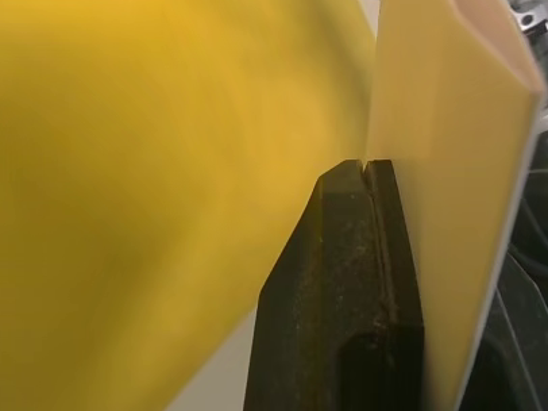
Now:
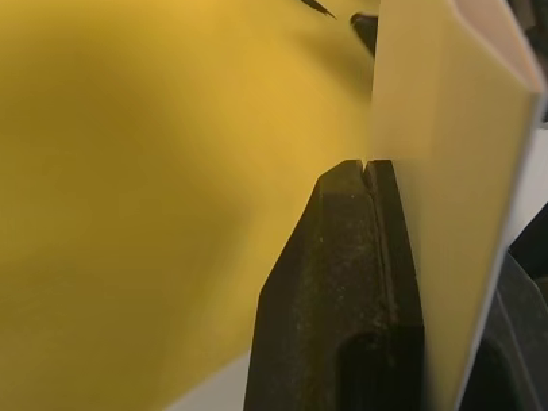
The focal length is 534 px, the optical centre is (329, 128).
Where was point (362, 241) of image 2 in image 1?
on the gripper
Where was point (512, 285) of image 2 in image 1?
on the gripper
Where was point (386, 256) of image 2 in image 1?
on the gripper
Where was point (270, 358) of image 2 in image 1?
on the gripper
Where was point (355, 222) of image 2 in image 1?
on the gripper
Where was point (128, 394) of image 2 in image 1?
out of view
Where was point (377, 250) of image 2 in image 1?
on the gripper
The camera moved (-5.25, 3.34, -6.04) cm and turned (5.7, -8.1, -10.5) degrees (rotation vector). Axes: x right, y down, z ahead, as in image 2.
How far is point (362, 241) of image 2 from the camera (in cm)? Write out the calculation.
Match in image 1: it moves with the camera, so can't triangulate
Depth ≈ 6.5 cm
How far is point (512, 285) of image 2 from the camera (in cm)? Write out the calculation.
Match in image 1: it moves with the camera, so can't triangulate
Depth ≈ 6.3 cm
